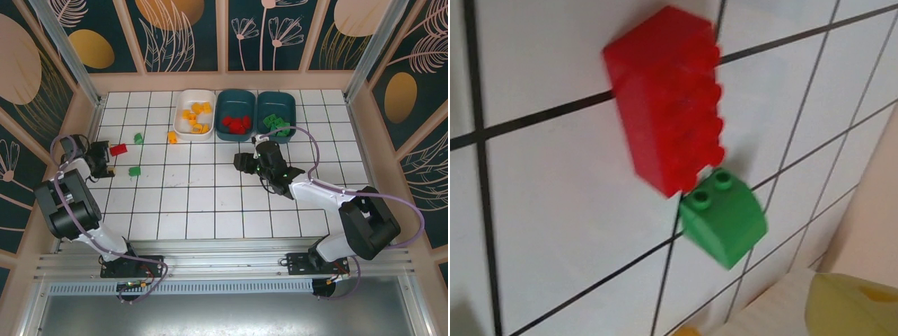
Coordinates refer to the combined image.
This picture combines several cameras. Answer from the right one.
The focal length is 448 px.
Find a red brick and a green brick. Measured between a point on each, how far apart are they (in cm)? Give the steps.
Red brick: pixel (667, 101), depth ≈ 13.7 cm
Green brick: pixel (723, 217), depth ≈ 21.5 cm
Difference across the image ≈ 6.2 cm
Depth difference = 21.5 - 13.7 = 7.8 cm
Distance = √(difference across the image² + depth difference²) = √(6.2² + 7.8²) = 10.0 cm
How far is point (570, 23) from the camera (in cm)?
12.7
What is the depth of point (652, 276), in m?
0.24
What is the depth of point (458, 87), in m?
0.11
